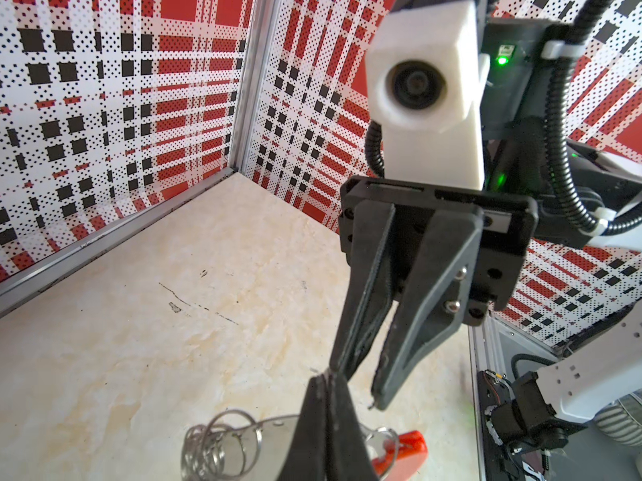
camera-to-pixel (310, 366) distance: 0.454 m
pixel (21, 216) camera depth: 0.386 m
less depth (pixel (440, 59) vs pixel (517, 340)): Pixel (440, 59)
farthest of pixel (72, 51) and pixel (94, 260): Pixel (94, 260)
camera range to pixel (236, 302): 0.482 m
